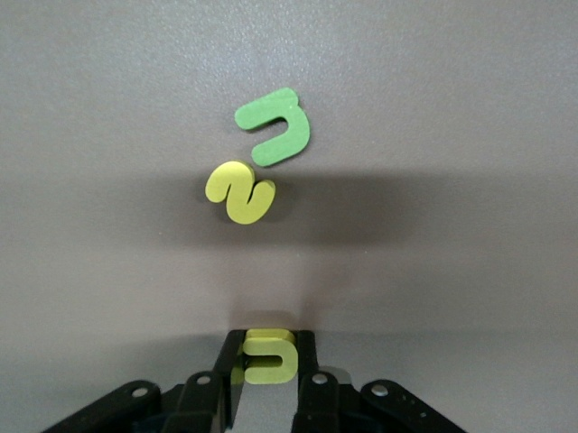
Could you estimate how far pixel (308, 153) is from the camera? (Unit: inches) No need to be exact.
5

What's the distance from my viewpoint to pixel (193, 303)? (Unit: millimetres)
150

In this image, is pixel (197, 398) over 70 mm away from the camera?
Yes.

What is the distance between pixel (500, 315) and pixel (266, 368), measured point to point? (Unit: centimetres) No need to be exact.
10

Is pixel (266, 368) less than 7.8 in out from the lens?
Yes.

